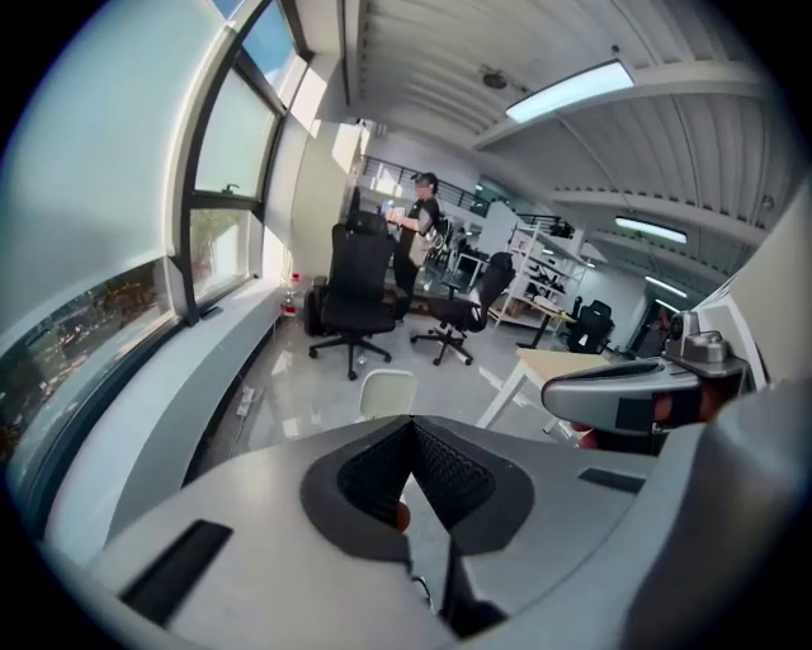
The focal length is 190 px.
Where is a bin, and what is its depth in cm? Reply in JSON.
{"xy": [385, 394], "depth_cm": 63.0}
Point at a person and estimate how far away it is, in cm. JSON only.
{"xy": [421, 227], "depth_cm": 171.7}
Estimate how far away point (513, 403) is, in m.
1.482
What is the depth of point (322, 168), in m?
1.217
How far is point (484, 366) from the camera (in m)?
1.919
